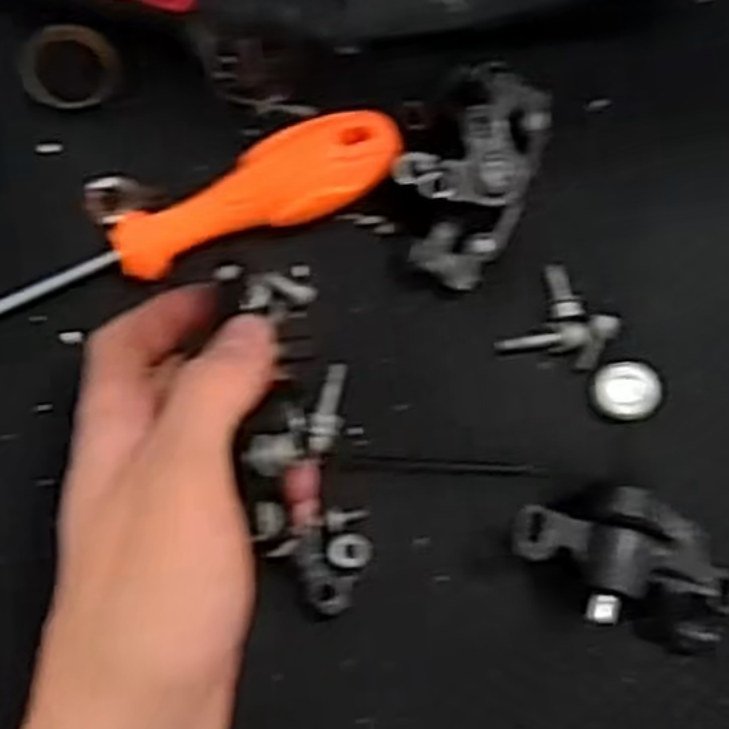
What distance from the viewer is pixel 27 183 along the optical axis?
14.98 inches

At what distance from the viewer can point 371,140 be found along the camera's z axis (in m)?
0.38

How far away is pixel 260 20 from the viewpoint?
39.2 centimetres

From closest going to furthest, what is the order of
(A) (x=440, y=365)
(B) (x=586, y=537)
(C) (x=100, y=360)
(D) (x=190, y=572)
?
(D) (x=190, y=572)
(C) (x=100, y=360)
(B) (x=586, y=537)
(A) (x=440, y=365)

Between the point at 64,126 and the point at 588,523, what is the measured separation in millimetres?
235

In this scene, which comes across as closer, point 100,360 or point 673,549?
point 100,360

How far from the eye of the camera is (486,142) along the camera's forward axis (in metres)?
0.37

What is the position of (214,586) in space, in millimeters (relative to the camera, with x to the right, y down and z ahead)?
(-36, 53, 248)

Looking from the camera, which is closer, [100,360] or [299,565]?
[100,360]

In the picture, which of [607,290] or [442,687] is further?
[607,290]

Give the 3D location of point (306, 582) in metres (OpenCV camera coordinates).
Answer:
(-0.020, 0.076, 0.366)

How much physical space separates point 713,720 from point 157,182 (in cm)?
28.3

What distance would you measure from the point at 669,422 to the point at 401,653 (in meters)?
0.13

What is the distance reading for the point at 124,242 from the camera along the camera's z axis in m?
0.37

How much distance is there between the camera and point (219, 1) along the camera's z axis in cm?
39.0

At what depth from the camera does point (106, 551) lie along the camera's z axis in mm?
247

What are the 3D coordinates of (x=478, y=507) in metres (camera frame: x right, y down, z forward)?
(0.042, 0.052, 0.385)

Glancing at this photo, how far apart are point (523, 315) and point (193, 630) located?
205 mm

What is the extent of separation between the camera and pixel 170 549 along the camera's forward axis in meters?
0.24

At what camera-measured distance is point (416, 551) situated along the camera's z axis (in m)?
0.38

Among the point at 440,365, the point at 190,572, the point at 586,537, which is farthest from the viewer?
the point at 440,365

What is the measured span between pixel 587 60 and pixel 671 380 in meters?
0.13

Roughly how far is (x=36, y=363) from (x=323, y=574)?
12.7cm
